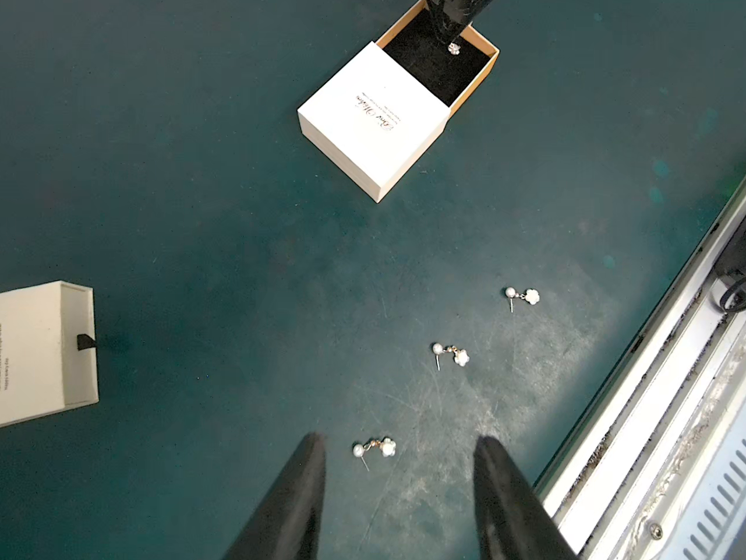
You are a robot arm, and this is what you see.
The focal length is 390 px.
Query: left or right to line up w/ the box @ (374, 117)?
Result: Left, as far as I can tell.
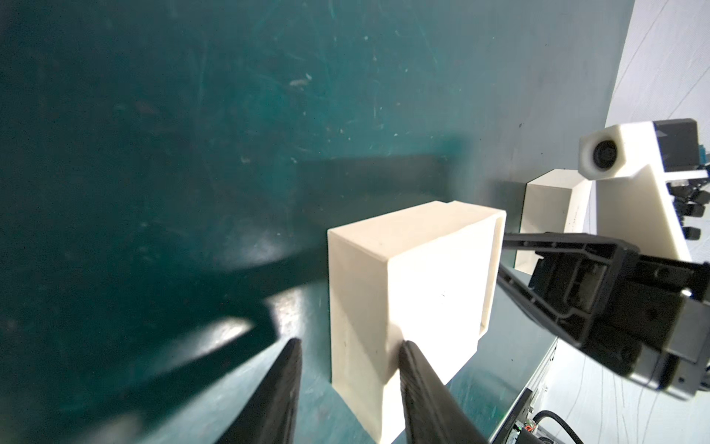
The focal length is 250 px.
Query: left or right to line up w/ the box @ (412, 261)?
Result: Right, as far as I can tell.
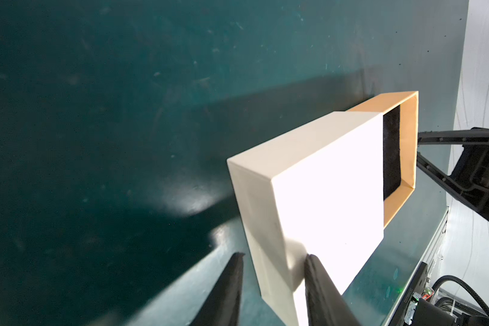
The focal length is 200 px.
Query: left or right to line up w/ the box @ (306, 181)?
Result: Right, as far as I can tell.
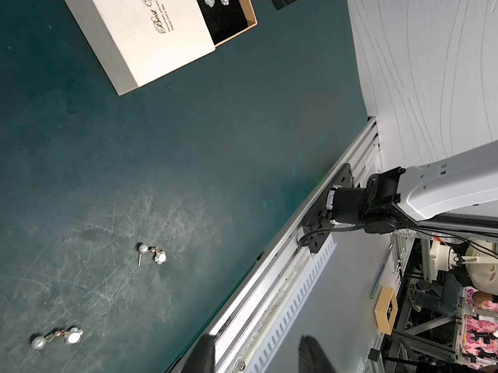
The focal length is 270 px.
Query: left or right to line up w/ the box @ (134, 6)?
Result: Left, as far as I can tell.
